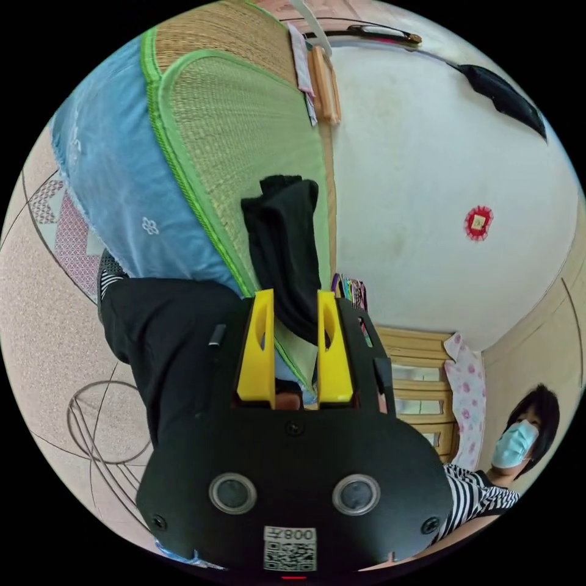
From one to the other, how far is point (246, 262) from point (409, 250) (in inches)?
54.27

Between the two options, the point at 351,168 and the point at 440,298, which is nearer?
the point at 351,168

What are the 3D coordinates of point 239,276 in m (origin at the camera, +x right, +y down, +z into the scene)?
(-0.079, -0.033, 0.232)

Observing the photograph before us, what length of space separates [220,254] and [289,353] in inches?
15.13

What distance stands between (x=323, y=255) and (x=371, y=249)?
631 millimetres

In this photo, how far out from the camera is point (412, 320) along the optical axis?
1.82 meters

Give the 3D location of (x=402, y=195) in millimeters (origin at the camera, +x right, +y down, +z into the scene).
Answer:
(687, -671, 863)

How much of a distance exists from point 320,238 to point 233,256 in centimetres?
60.0

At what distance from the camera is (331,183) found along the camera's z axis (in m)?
0.84

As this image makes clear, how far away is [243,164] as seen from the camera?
20.3 cm

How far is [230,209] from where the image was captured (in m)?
0.20

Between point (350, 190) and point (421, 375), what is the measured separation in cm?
210.1

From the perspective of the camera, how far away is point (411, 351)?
1787mm

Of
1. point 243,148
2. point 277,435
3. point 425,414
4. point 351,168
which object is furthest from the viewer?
point 425,414

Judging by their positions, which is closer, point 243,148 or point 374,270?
point 243,148

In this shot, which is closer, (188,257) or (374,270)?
(188,257)

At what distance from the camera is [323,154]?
2.041ft

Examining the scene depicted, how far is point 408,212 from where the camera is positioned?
0.94 meters

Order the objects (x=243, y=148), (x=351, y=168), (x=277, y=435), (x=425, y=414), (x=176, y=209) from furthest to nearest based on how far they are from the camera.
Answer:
(x=425, y=414) > (x=351, y=168) > (x=243, y=148) > (x=176, y=209) > (x=277, y=435)

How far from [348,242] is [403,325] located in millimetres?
1410

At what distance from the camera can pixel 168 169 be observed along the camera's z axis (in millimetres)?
105

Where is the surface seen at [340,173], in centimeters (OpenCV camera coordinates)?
(27.9, -79.6, 89.5)

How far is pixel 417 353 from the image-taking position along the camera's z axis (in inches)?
69.00
